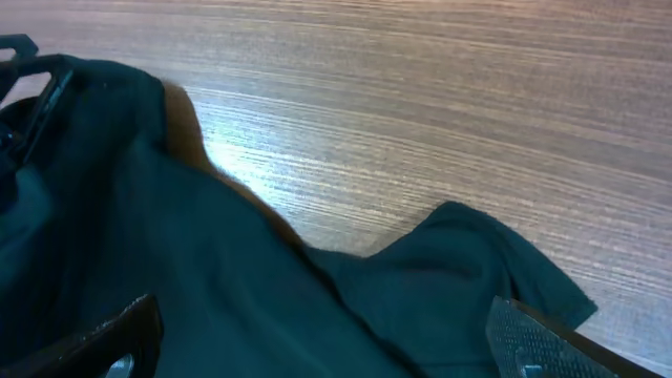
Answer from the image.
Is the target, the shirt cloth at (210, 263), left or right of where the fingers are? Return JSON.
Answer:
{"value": "left"}
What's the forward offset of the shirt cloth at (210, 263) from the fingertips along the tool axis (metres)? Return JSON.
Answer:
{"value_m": 0.125}
